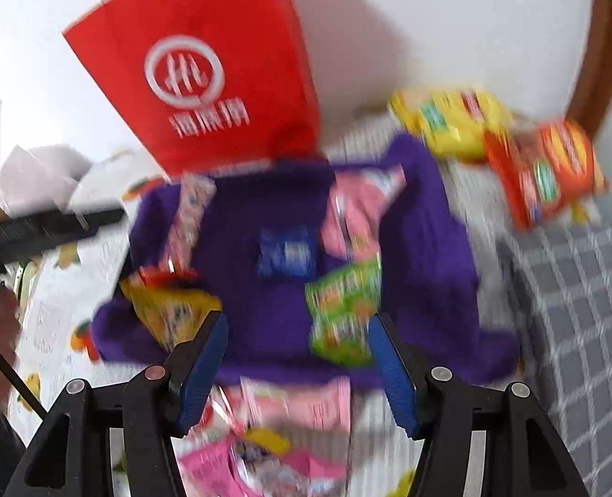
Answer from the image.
pixel column 530, row 293 depth (from camera)	0.177 meters
pixel column 169, row 327 depth estimate	0.208 meters
closer to camera (pixel column 149, row 344 vs pixel column 254, row 410)	pixel column 254, row 410
depth diff pixel column 144, row 128 - pixel column 291, row 15	0.077 meters
Euclidean pixel column 291, row 15–pixel column 530, row 293	0.331 meters
measured depth of pixel column 149, row 335	0.244 meters
